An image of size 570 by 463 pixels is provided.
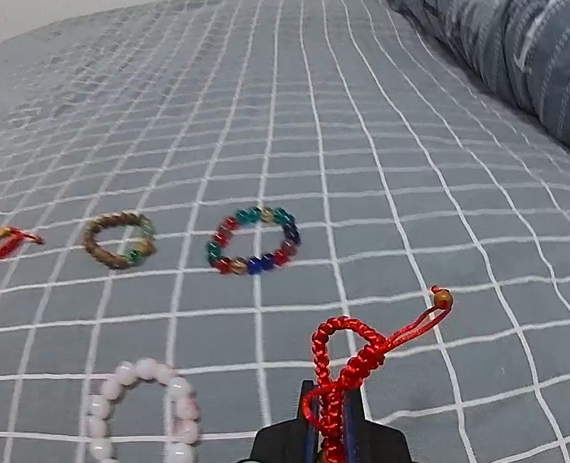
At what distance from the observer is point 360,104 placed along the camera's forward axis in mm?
477

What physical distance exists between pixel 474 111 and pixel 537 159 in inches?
5.76

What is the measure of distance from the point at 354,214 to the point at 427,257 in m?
0.07

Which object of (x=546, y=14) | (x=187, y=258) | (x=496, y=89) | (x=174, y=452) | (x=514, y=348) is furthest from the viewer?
(x=496, y=89)

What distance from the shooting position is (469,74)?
0.61 metres

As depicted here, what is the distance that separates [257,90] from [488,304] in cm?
42.5

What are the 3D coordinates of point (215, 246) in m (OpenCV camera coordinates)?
(-0.046, 0.009, 0.266)

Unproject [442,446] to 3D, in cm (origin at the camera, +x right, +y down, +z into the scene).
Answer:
(7.2, 9.9, 15.9)

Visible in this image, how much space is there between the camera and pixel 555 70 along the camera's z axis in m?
0.37

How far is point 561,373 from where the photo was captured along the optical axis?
17.5 cm

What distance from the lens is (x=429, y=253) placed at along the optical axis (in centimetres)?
25.2

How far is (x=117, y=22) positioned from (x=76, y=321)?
3.121ft

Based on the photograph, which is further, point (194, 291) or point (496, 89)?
point (496, 89)

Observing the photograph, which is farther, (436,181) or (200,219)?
(436,181)

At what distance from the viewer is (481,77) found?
23.82 inches

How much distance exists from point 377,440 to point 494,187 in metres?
0.29

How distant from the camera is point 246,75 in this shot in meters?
0.58

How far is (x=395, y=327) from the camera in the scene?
211mm

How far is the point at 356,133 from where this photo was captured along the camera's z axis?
1.326ft

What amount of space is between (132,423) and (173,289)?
8.9cm

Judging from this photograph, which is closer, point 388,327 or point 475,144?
point 388,327

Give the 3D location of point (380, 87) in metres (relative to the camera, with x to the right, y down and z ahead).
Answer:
(0.127, -0.206, 0.535)

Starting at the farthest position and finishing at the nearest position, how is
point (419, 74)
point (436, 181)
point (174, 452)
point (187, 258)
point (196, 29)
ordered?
point (196, 29), point (419, 74), point (436, 181), point (187, 258), point (174, 452)
